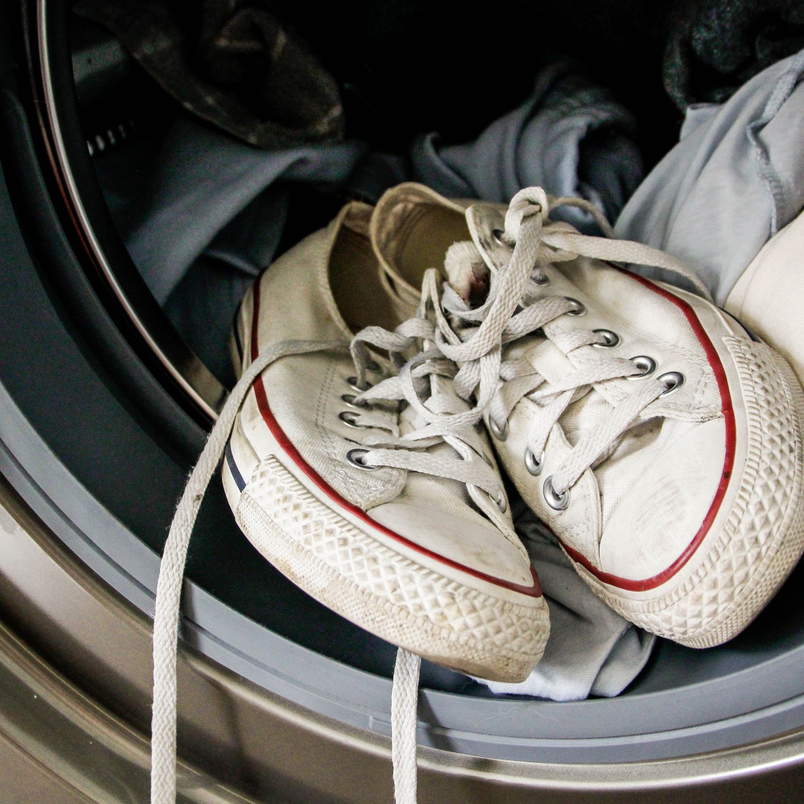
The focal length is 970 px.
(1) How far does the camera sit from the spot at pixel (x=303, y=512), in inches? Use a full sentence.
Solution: The depth of the spot at pixel (x=303, y=512) is 14.0 inches.
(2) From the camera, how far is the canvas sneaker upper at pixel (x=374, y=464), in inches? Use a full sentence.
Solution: The photo places the canvas sneaker upper at pixel (x=374, y=464) at a depth of 15.2 inches.
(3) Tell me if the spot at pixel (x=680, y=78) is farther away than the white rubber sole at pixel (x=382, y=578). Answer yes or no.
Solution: Yes
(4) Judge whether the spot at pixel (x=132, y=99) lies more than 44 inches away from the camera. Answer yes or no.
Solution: No
